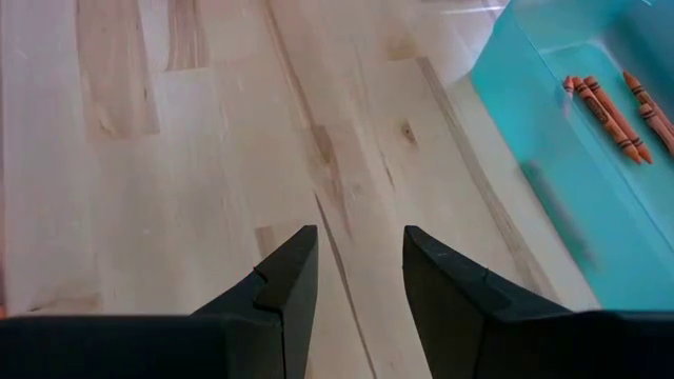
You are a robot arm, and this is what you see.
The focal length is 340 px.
Query: Needed: the hand-frame displacement taking the fingertips to the orange crayon at (593, 84). In inches, please. Tell me briefly.
Result: 8.8 inches to the right, 1.4 inches up and 8.8 inches forward from the fingertips.
